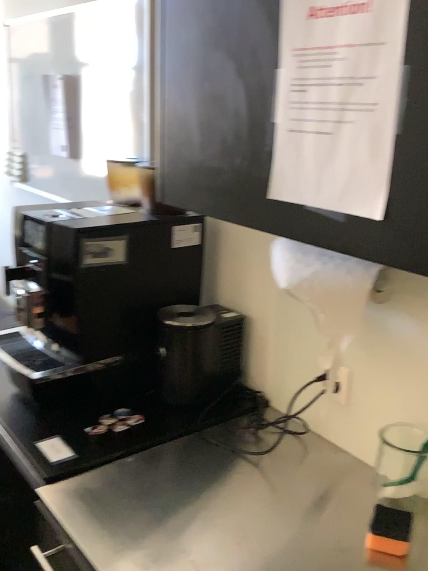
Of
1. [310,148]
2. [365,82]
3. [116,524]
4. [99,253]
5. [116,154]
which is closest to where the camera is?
[365,82]

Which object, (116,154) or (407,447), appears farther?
(116,154)

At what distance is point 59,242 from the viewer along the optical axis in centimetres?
138

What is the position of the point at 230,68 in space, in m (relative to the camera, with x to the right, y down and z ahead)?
(0.03, -0.34, 0.95)

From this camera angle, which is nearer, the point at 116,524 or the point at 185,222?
the point at 116,524

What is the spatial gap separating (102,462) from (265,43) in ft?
2.84

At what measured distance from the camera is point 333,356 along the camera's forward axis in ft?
4.46

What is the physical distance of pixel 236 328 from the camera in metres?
1.51

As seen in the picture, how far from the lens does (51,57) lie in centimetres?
239

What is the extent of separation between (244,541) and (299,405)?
48cm

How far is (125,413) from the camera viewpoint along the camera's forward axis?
56.5 inches

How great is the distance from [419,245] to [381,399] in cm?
63

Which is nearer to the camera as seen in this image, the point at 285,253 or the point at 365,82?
the point at 365,82

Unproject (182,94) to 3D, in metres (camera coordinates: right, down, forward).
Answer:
(-0.06, -0.33, 1.05)

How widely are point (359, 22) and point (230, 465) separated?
899mm

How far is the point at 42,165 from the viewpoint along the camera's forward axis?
8.61 ft

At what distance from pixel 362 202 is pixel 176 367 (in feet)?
2.70

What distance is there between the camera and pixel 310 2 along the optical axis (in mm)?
798

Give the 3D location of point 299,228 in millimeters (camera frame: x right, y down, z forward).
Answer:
(122, -82, 865)

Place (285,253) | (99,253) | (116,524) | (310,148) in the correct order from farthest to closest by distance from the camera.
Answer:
(99,253) > (285,253) > (116,524) > (310,148)

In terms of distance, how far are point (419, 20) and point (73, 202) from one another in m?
1.89

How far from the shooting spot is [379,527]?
1.08 meters

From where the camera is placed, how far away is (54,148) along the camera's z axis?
2485mm
